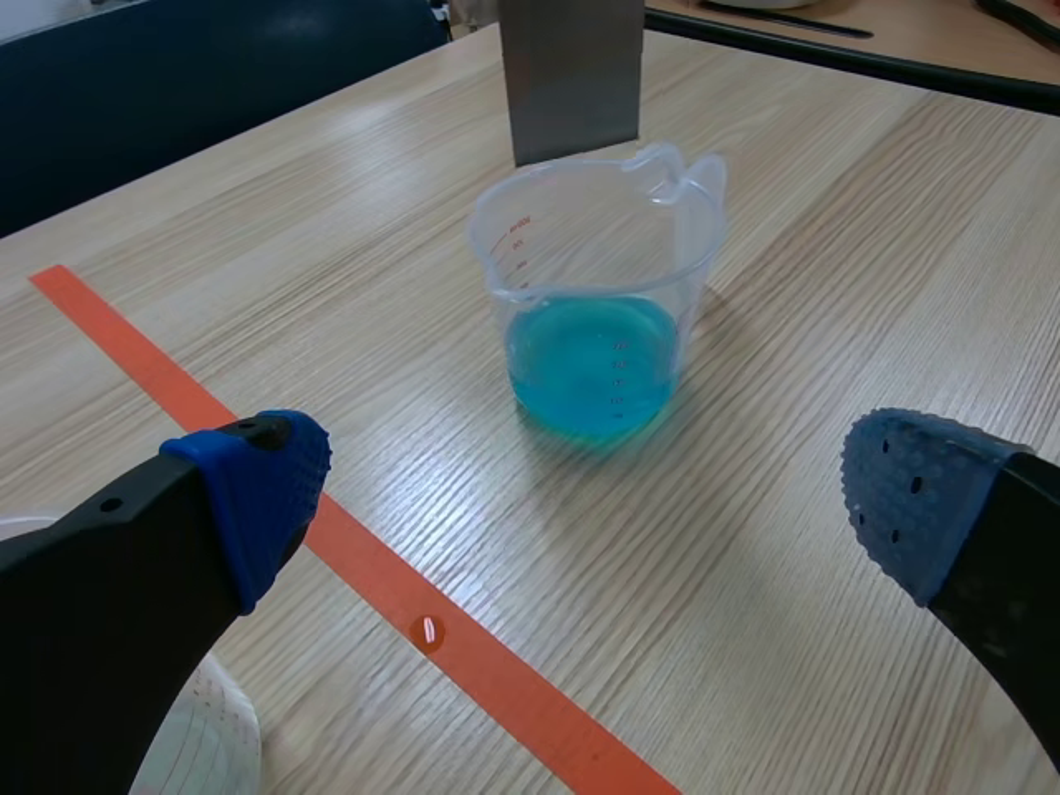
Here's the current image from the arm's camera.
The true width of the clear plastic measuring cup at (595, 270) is 76 mm.
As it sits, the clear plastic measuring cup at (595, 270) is 84 mm tall.
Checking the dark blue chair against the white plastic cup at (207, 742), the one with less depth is the white plastic cup.
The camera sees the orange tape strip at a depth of 198 mm.
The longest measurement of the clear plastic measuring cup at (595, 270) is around 112 mm.
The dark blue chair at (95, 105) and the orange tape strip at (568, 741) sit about 546 mm from each other.
